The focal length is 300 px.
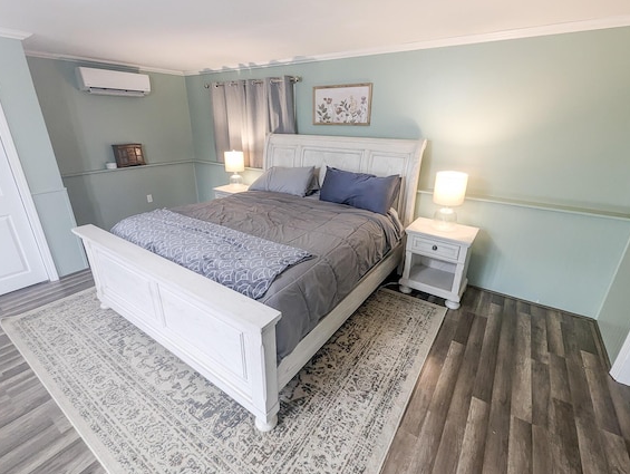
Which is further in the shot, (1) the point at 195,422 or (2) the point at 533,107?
(2) the point at 533,107

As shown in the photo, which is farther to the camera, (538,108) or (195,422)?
(538,108)

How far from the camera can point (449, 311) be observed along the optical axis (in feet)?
8.50

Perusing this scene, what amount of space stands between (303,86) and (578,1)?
2.38m

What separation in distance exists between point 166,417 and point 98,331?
1082 millimetres

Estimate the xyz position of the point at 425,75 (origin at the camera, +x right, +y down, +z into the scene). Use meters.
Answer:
(1.00, -1.47, 2.72)

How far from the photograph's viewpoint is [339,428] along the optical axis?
1600 mm

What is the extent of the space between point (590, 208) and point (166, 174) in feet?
16.0

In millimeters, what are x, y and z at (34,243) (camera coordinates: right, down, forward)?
(-2712, 62, 2791)

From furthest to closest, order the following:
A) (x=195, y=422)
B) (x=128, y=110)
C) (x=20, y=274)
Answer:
(x=128, y=110), (x=20, y=274), (x=195, y=422)

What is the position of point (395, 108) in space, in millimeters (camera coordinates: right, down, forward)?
(784, -1266, 2943)

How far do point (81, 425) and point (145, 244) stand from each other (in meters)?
1.06

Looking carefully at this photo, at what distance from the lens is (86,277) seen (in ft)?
9.94

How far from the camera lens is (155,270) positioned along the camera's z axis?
1715mm

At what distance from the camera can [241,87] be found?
381cm

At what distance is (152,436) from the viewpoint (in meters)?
1.54

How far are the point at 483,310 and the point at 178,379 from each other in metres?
2.42

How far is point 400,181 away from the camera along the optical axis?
2.83 meters

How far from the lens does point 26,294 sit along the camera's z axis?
2714mm

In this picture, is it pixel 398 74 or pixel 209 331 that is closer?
pixel 209 331

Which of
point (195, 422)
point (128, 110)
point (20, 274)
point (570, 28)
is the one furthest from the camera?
point (128, 110)

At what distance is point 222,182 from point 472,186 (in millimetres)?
3440

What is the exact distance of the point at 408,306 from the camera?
8.65 ft
